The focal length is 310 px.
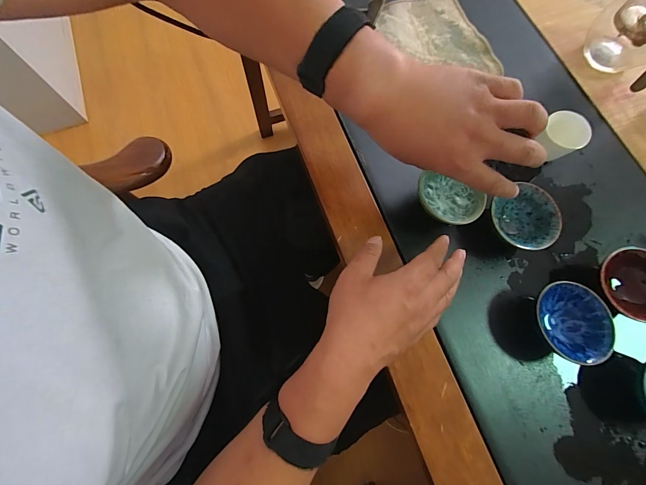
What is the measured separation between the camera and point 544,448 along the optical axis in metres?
0.327

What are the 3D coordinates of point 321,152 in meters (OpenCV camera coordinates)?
(-0.002, -0.120, 0.417)

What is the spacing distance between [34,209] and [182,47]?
1.316m

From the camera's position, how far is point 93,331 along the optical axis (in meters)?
0.248

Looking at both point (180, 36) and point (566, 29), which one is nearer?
point (566, 29)

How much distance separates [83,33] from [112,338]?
1262 millimetres

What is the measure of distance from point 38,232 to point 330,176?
0.292 meters

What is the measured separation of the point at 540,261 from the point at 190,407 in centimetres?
46.9

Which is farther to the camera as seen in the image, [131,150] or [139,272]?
[131,150]

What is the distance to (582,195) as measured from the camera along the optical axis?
424 millimetres

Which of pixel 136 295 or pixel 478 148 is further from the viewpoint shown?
pixel 136 295

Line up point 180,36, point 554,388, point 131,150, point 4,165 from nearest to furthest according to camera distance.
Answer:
point 4,165, point 554,388, point 131,150, point 180,36

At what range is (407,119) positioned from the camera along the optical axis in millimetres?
259

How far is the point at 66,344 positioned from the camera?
22.1 centimetres

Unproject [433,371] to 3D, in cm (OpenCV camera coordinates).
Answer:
(12.0, 14.0, 33.9)

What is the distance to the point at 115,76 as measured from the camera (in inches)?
45.38

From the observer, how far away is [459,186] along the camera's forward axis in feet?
1.274

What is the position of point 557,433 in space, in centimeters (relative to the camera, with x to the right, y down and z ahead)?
(25.0, 20.3, 33.4)

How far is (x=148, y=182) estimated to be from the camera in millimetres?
487

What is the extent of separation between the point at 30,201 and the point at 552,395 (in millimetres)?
510

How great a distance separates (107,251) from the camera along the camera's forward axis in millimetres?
302

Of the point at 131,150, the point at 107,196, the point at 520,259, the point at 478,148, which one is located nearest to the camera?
the point at 478,148

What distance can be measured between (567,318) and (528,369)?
76mm
